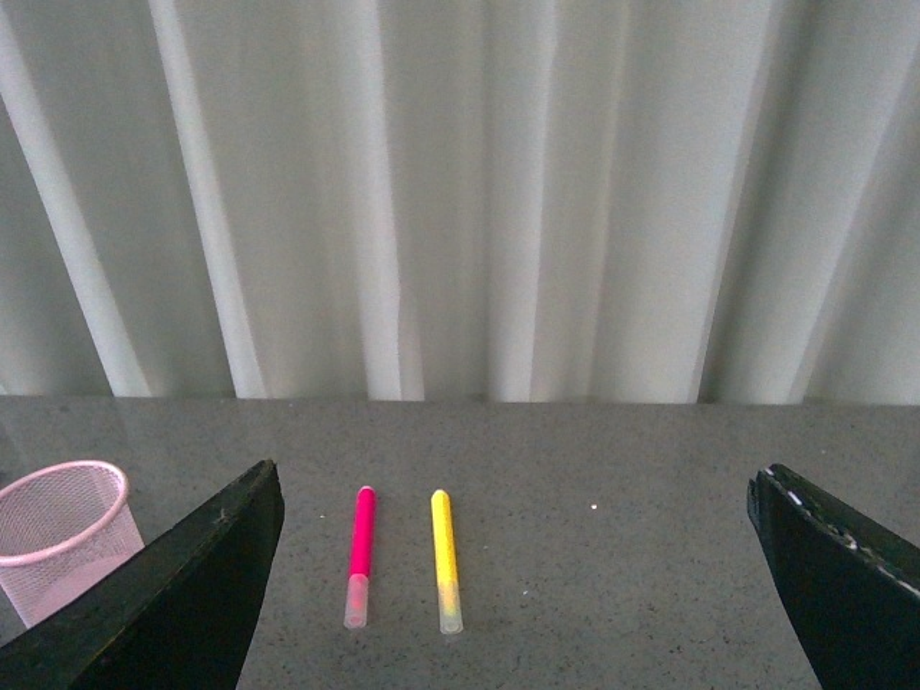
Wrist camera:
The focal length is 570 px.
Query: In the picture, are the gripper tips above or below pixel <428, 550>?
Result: above
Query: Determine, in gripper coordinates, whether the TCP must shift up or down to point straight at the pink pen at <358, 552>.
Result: down
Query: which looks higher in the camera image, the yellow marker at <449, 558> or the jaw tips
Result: the jaw tips
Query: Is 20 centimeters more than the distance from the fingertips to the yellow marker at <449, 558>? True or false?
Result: false
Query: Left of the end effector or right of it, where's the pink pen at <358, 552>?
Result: left
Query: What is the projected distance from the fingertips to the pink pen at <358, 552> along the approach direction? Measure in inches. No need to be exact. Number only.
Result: 9
